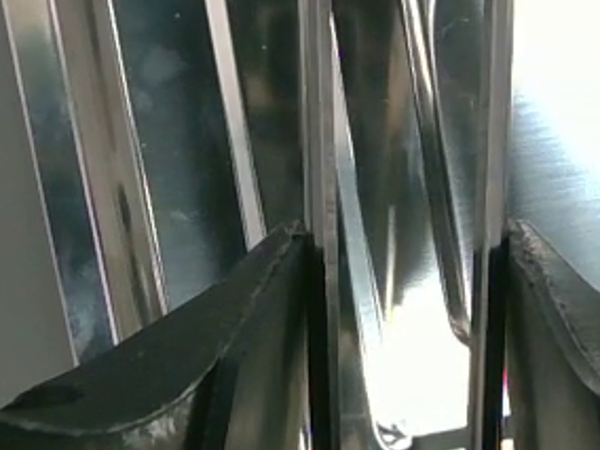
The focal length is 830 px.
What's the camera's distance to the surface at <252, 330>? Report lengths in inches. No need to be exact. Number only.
4
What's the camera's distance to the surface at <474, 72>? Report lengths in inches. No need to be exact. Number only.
7
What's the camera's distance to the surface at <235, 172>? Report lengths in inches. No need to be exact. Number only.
8
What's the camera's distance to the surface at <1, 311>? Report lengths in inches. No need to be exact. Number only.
8
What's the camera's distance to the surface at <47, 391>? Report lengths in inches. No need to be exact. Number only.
3
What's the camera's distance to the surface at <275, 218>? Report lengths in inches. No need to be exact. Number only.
8
